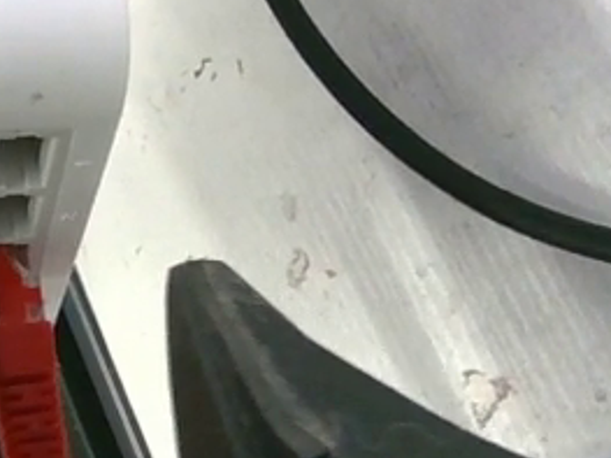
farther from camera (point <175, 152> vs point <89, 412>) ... point <89, 412>
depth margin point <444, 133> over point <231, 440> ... 138 mm
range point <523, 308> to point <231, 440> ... 144 mm
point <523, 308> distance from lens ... 230 mm
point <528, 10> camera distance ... 212 mm
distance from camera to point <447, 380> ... 249 mm
